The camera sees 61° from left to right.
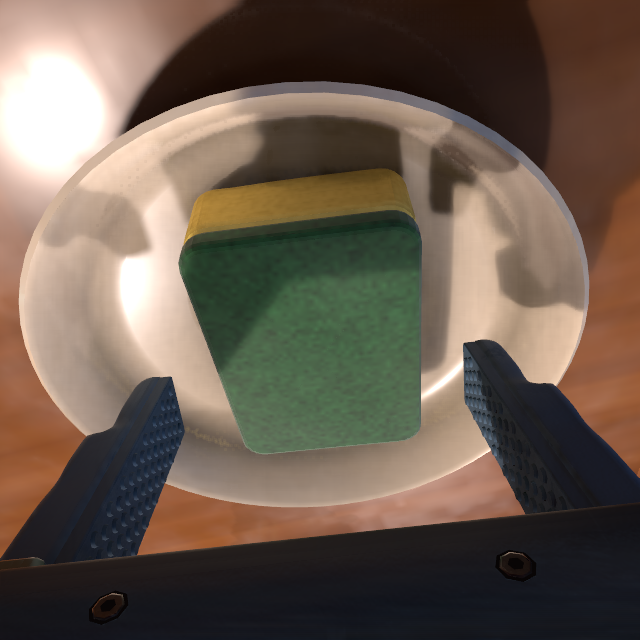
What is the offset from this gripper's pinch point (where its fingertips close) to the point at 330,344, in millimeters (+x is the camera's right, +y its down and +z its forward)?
(3, -13, 0)

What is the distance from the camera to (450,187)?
16.0cm

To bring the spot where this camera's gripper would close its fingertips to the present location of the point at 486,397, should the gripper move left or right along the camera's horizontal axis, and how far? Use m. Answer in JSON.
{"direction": "right", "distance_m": 0.043}

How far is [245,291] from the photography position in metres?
0.15

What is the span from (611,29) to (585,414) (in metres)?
0.17

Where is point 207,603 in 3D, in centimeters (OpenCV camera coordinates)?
(-1.4, 3.5, 6.6)

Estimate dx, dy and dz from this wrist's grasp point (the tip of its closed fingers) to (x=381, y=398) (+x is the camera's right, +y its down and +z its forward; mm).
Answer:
(21, 6, 18)

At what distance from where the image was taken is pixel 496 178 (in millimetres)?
144

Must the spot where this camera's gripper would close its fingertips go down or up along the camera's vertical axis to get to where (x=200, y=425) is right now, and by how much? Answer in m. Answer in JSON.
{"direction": "down", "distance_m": 0.022}

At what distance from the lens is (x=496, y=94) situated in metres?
0.16

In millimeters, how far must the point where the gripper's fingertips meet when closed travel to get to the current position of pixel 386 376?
24

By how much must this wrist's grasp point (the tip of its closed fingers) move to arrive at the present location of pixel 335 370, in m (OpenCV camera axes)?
(0.005, -0.005, 0.008)

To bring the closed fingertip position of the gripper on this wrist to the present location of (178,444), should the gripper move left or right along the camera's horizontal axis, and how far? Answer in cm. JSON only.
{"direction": "left", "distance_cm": 4.1}

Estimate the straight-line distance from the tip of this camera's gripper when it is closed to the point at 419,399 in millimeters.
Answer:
39

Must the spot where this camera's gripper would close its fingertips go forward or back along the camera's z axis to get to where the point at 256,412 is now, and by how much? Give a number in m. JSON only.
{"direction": "forward", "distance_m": 0.021}

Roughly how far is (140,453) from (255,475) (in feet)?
0.33

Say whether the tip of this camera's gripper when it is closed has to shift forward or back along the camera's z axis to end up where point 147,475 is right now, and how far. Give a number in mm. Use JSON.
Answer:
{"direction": "back", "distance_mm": 32}

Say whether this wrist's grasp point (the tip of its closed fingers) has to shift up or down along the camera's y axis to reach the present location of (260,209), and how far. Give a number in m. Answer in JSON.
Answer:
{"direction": "up", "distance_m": 0.051}

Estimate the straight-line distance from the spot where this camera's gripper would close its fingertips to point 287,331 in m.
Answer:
0.02

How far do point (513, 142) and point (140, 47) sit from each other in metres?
0.11
